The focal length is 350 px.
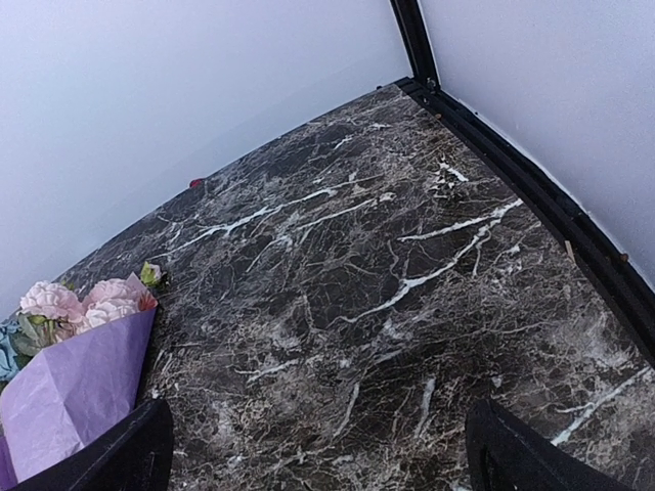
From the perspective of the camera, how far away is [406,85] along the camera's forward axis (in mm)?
487

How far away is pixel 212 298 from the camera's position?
13.77 inches

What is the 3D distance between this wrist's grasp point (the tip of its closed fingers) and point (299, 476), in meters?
0.160

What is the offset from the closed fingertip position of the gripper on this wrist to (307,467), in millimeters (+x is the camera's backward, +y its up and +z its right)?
(-118, -103, -8)

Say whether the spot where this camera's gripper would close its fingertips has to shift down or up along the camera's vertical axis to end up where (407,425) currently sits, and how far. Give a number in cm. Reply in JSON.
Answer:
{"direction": "down", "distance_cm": 6.6}

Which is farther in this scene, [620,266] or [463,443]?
[620,266]

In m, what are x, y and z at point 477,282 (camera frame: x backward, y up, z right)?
(-0.247, -0.028, 0.121)

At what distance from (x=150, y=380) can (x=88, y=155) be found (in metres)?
0.369

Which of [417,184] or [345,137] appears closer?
[417,184]

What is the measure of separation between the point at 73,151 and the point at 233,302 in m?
0.382

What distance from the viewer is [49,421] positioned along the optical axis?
0.215 m

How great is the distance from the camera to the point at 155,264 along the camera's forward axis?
43.2 cm

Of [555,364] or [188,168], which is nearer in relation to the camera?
[555,364]

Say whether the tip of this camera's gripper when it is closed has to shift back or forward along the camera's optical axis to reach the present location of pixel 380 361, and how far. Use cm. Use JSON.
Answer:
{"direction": "forward", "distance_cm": 14.9}

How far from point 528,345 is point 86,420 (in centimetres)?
35.6

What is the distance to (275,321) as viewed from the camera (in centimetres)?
30.1

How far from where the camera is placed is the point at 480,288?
243mm

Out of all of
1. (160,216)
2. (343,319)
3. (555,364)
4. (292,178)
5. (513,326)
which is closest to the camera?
(555,364)

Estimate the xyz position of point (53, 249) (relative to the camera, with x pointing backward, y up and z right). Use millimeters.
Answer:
(-551, -6, -516)

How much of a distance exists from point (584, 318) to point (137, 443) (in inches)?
10.33

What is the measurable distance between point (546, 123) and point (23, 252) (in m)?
0.869

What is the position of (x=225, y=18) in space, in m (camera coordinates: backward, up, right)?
(-0.391, 0.304, -0.124)

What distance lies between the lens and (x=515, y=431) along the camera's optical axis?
70mm

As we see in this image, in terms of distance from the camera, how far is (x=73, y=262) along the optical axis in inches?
23.03

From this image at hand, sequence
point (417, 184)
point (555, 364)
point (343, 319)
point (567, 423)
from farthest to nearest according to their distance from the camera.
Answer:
1. point (417, 184)
2. point (343, 319)
3. point (555, 364)
4. point (567, 423)

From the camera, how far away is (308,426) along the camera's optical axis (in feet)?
0.760

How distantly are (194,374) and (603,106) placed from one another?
42.0 cm
